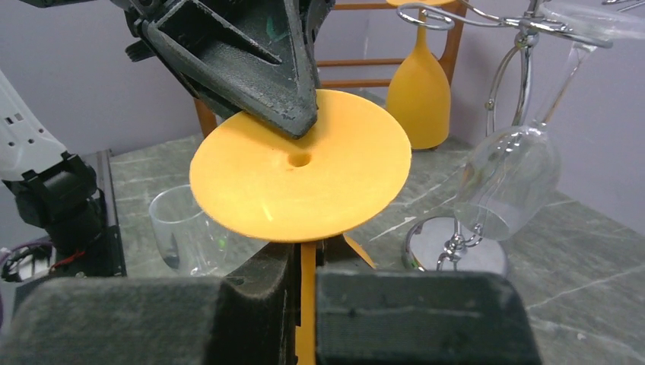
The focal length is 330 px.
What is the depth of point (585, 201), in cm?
57.7
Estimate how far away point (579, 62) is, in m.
0.209
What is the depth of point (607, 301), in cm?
42.5
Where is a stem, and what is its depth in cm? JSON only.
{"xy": [581, 51], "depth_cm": 20.4}
